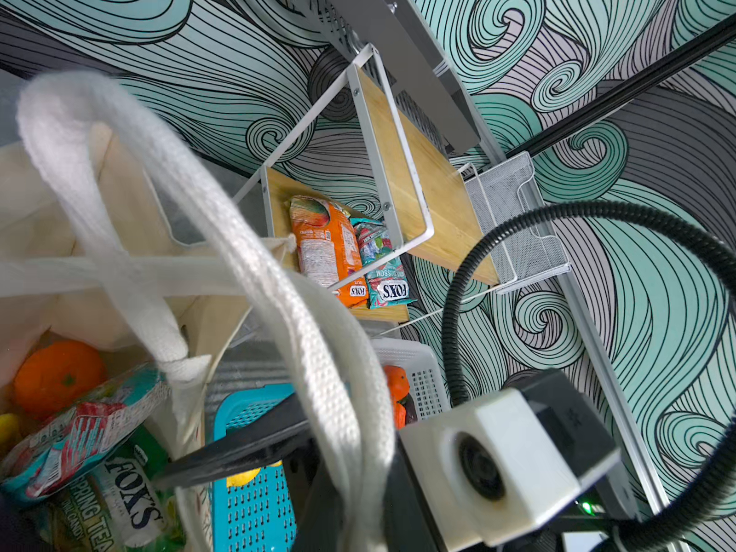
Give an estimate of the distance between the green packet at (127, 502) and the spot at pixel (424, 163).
My estimate is 41.9 cm.
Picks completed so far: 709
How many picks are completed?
709 picks
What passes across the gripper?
a white fabric strap
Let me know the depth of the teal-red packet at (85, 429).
I'd estimate 19.4 cm.
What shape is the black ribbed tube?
It curves in a big arch.
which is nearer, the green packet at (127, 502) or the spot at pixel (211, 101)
The green packet at (127, 502) sits closer.
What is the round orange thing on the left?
an orange-coloured fruit
